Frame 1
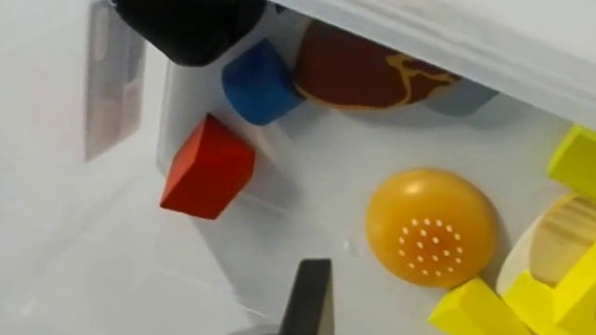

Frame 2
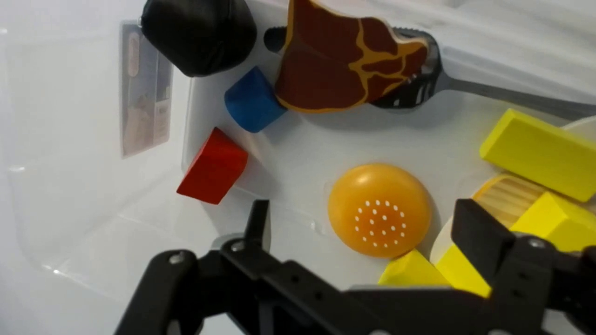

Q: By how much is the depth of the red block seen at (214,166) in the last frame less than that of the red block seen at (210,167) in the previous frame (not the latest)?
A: 110 mm
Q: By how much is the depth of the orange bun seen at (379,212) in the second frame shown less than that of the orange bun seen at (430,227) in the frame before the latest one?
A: 125 mm
